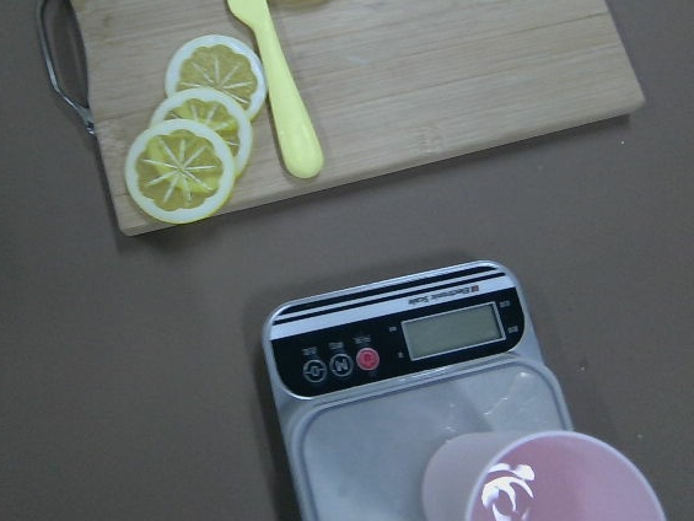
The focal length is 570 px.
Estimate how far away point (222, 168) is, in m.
0.313
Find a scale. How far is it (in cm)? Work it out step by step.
Location: (389, 368)
Edge pixels: (281, 427), (546, 369)
Span in the image = √((546 − 281)² + (427 − 369)²) = 271 px
Actual span ≈ 14.0 cm
Depth = focal length × actual span ÷ span in the image = 570 × 14.0 ÷ 271 = 29.4 cm
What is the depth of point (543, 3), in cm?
36.2
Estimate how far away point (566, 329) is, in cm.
33.9
